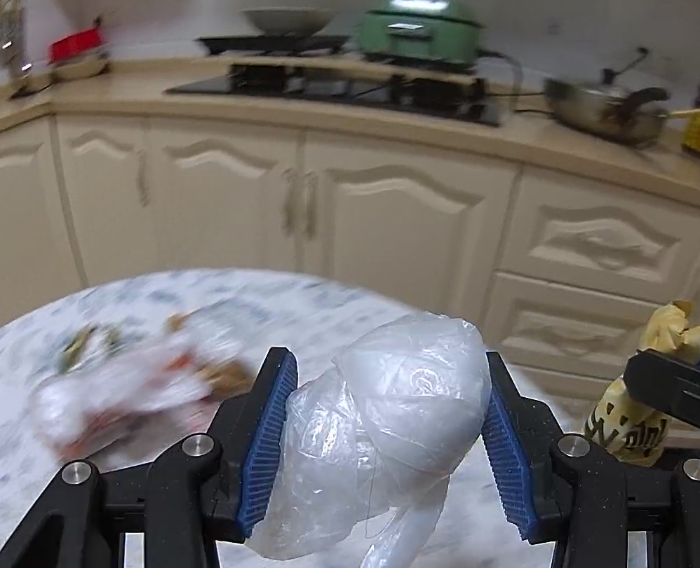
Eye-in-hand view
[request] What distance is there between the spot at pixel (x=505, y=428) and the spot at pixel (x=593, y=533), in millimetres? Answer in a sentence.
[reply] The spot at pixel (x=505, y=428) and the spot at pixel (x=593, y=533) sit about 36 millimetres from each other.
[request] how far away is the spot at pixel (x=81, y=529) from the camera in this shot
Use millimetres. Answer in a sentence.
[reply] The spot at pixel (x=81, y=529) has a depth from the camera of 54 millimetres.
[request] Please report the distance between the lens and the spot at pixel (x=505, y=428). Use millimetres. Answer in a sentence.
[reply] The distance from the camera to the spot at pixel (x=505, y=428) is 88 millimetres.
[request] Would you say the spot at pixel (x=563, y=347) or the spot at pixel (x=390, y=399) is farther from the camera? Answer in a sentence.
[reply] Of the pair the spot at pixel (x=563, y=347) and the spot at pixel (x=390, y=399), the one farther out is the spot at pixel (x=563, y=347).
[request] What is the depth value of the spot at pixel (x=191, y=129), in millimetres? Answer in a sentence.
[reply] Along the camera's viewing axis, the spot at pixel (x=191, y=129) is 870 millimetres out.
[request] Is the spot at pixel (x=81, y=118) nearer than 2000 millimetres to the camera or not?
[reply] yes
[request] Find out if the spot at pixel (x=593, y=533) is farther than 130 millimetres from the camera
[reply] no
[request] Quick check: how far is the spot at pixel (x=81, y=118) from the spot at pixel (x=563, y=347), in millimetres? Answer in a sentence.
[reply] The 3D distance between the spot at pixel (x=81, y=118) and the spot at pixel (x=563, y=347) comes to 1312 millimetres.
